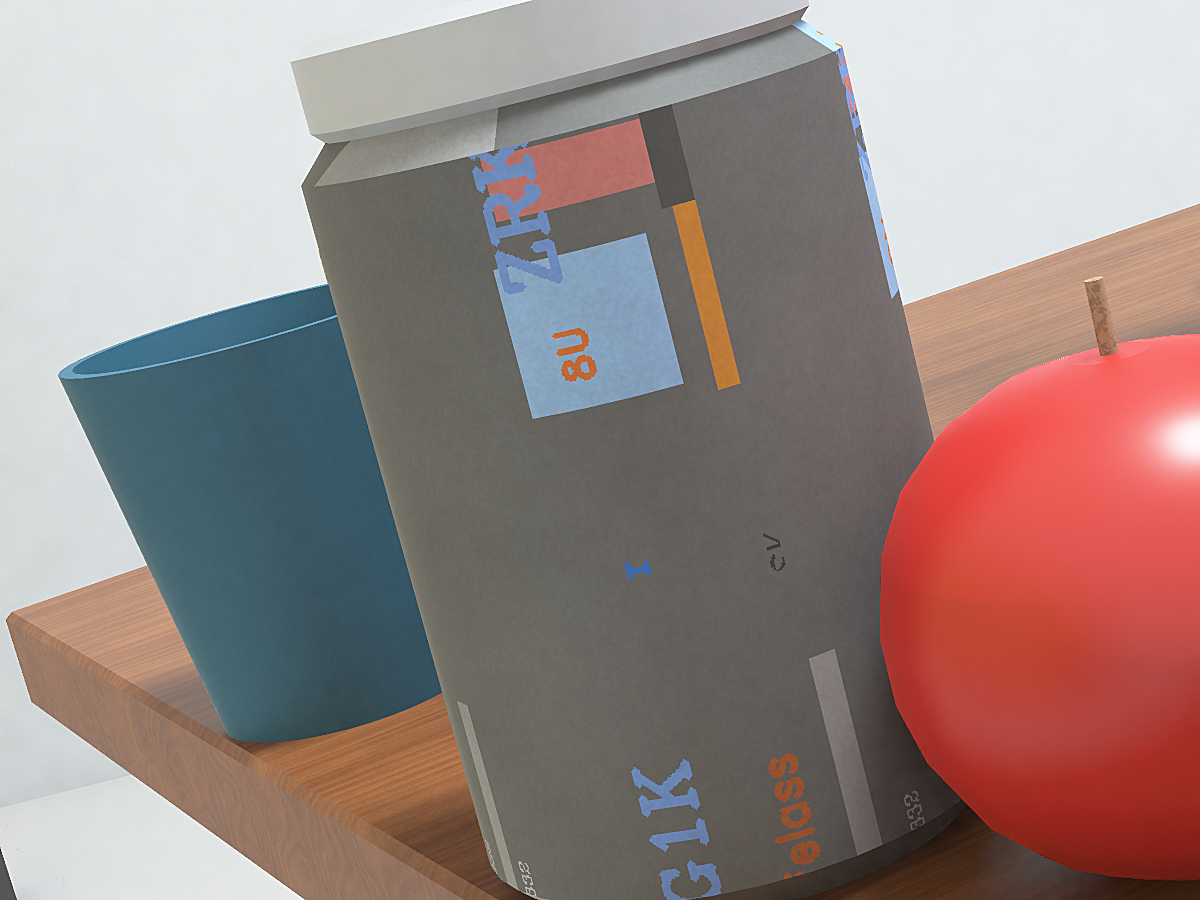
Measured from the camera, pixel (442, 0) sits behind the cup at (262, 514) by 2189 millimetres.
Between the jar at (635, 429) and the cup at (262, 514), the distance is 167 millimetres.
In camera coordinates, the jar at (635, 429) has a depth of 332 millimetres.
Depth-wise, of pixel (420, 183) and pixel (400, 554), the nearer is pixel (420, 183).
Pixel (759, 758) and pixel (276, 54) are 2417 millimetres apart.
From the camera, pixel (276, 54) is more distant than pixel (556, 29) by 2354 millimetres.
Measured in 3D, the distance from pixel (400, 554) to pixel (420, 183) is 174 millimetres.
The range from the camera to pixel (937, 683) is 310 millimetres.
